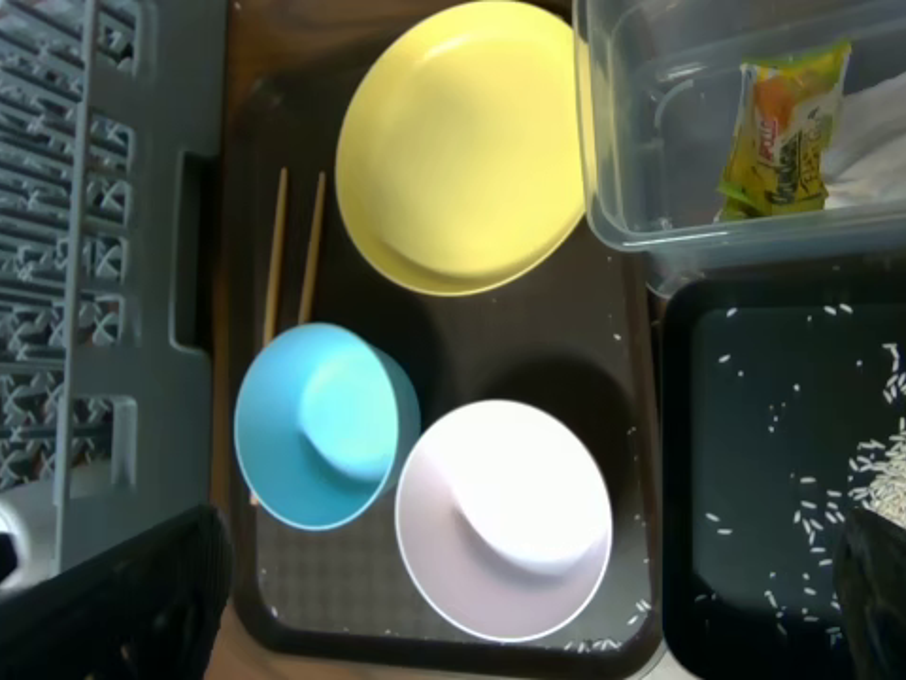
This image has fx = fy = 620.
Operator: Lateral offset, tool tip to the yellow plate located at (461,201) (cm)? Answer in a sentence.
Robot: The left/right displacement of the yellow plate located at (461,201) relative to the tool tip is 4.2cm left.
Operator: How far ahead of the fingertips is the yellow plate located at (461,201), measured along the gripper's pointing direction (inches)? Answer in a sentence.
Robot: Moving straight along its axis, the tool tip reaches the level of the yellow plate located at (461,201) after 12.4in.
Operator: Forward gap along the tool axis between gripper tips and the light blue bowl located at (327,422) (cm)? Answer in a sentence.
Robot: The approach depth from the fingertips to the light blue bowl located at (327,422) is about 27.4cm.
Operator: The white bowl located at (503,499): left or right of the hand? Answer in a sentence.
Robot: With respect to the fingers, the white bowl located at (503,499) is located on the left.
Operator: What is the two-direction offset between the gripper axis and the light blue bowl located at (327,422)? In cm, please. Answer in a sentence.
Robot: In the end effector's frame, pointing the fingers straight at the light blue bowl located at (327,422) calls for a shift of 13.3cm left and 14.9cm down.
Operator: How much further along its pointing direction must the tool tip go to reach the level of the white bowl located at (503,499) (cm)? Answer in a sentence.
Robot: Along the gripper's pointing direction, the white bowl located at (503,499) lies ahead of the fingertips by 21.2cm.
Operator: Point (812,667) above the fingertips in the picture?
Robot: No.
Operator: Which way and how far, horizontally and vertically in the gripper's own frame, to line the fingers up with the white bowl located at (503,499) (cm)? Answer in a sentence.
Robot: To center the white bowl located at (503,499) on the tool axis, the gripper moves 1.4cm left and 16.1cm down.
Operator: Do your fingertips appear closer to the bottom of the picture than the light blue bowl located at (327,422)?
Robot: Yes.
